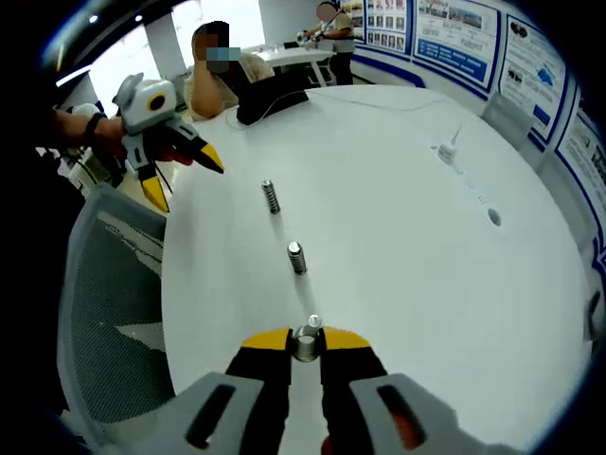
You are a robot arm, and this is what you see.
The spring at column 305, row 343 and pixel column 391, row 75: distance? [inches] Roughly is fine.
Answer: They're about 131 inches apart.
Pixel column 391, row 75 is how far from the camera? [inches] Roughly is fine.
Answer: Roughly 80 inches from the viewpoint.
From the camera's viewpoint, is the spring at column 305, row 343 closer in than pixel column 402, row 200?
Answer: yes
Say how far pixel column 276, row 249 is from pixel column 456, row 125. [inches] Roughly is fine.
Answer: Around 27 inches.
